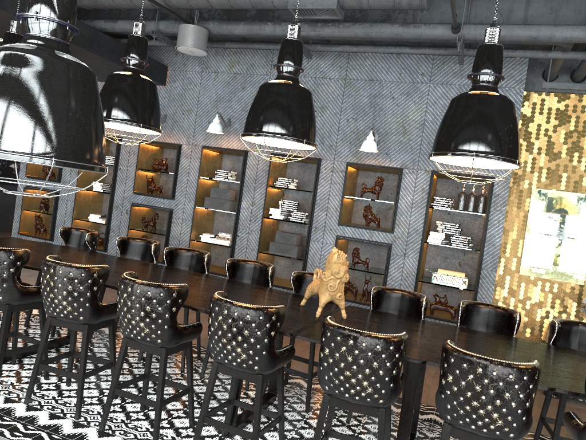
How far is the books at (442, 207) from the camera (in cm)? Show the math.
Edges: (432, 206), (453, 208)
Actual span ~ 27.4 cm
Apparent span = sqrt((453 - 432)**2 + (208 - 206)**2) = 21 px
Focal length ~ 510 px
Depth = focal length * actual span / apparent span = 510 * 27.4 / 21 = 665.4 cm
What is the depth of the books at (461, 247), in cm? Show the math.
Edges: (450, 245), (472, 245)
Actual span ~ 27.5 cm
Apparent span = 472 - 450 = 22 px
Depth = focal length * actual span / apparent span = 510 * 27.5 / 22 = 637.5 cm
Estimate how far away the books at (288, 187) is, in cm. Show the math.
Edges: (275, 186), (296, 187)
Actual span ~ 30.3 cm
Apparent span = sqrt((296 - 275)**2 + (187 - 186)**2) = 21 px
Depth = focal length * actual span / apparent span = 510 * 30.3 / 21 = 735.9 cm
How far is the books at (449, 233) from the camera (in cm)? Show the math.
Edges: (438, 233), (459, 233)
Actual span ~ 27.5 cm
Apparent span = 459 - 438 = 21 px
Depth = focal length * actual span / apparent span = 510 * 27.5 / 21 = 667.9 cm
